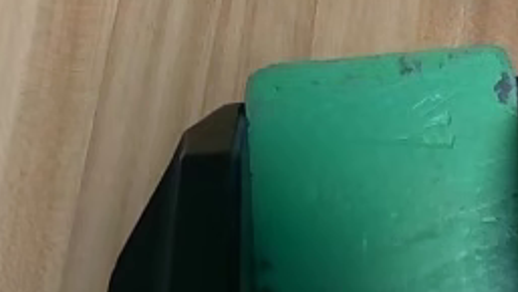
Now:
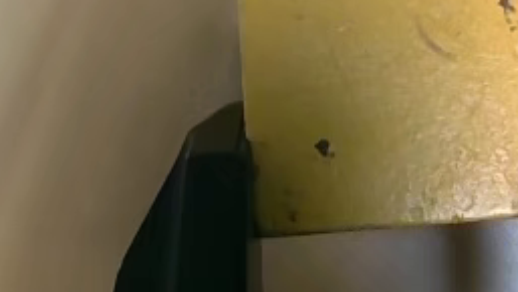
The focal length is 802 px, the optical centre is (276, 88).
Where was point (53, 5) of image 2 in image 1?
out of view
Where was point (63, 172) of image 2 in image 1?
out of view
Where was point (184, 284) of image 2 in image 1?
on the gripper
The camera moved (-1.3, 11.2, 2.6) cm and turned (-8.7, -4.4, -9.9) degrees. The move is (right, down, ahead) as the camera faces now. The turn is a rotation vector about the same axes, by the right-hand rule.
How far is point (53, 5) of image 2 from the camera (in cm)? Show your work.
Match in image 1: out of view, so can't triangulate
Depth by eye ≈ 17.7 cm
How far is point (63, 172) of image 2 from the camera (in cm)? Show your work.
Match in image 1: out of view, so can't triangulate
Depth by eye ≈ 17.0 cm
